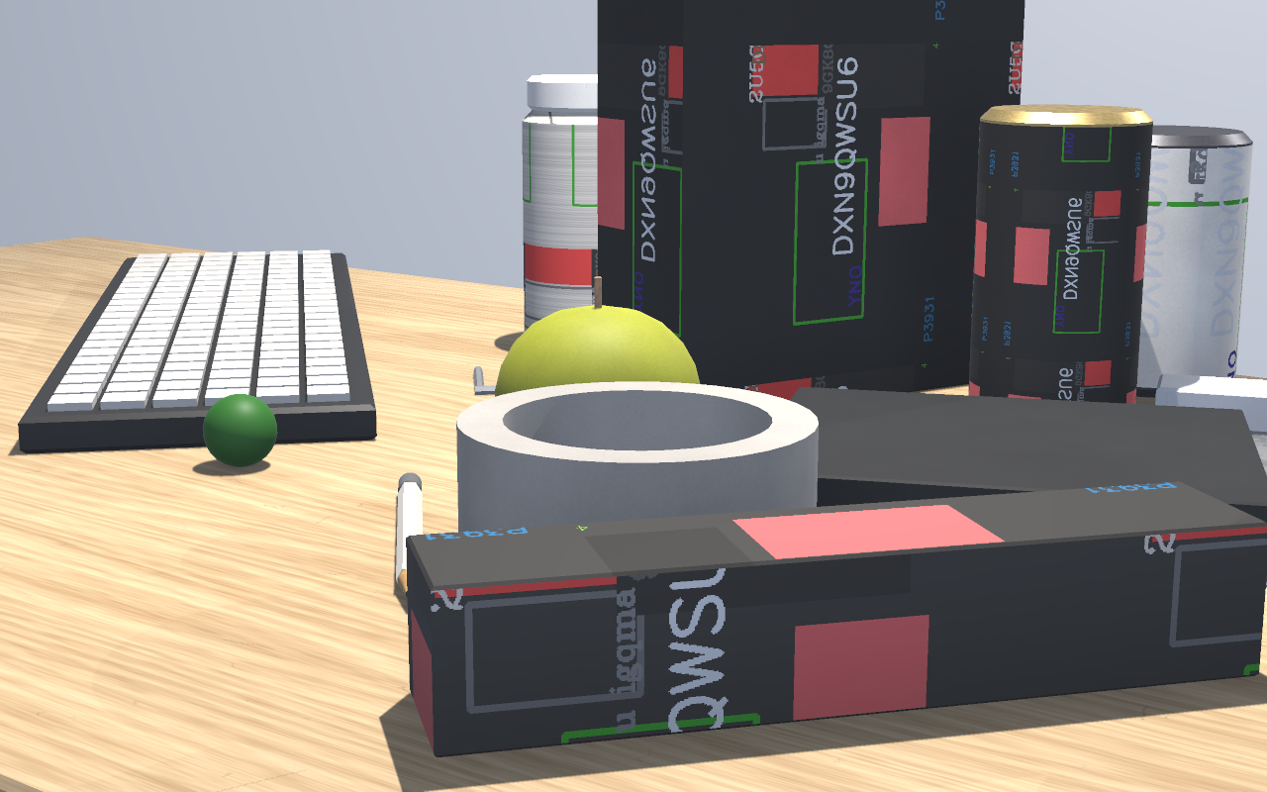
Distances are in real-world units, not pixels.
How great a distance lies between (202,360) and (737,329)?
8.82 inches

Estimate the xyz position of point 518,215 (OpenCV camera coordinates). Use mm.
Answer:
(-230, -360, 3637)

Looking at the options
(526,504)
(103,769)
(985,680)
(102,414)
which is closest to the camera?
(103,769)

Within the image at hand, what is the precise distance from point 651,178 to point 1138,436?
21.9cm

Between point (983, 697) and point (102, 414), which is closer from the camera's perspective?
point (983, 697)

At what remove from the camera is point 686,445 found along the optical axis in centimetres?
55.2

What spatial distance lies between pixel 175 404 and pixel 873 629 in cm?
35.2

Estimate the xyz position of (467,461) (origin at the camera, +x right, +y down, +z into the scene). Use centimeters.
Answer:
(-4.5, 1.8, 49.5)

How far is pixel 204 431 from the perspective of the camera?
64.6 cm

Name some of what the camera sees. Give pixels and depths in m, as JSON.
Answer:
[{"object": "pencil", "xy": [407, 521], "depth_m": 0.560}, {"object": "ball", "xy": [240, 430], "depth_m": 0.640}]

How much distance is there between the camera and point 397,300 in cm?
101.8

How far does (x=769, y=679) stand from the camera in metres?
0.419

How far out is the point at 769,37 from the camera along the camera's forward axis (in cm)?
70.7

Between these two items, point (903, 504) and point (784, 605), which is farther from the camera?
point (903, 504)

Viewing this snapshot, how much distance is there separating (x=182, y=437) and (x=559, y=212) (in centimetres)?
22.1

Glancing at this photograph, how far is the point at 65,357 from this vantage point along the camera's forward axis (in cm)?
78.0

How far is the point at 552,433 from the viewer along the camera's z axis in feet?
1.785

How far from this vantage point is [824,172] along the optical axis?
0.732 m
